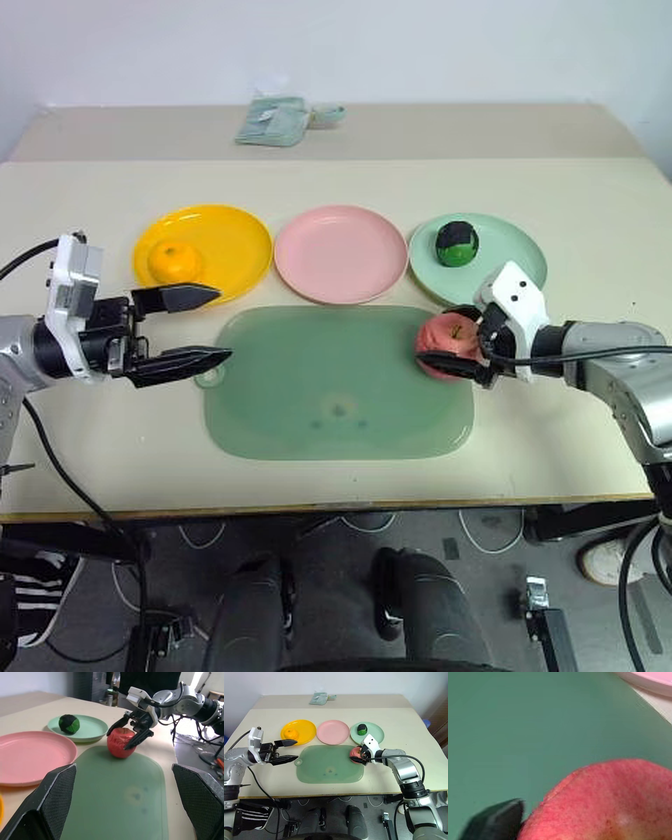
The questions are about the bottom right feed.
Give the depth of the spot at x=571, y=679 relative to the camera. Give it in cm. The spot at x=571, y=679 sits about 19.0 cm away.
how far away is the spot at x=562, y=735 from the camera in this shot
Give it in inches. 6.5 in or so.
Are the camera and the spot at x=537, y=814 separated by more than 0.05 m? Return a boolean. True
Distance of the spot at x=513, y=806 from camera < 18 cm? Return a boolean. True
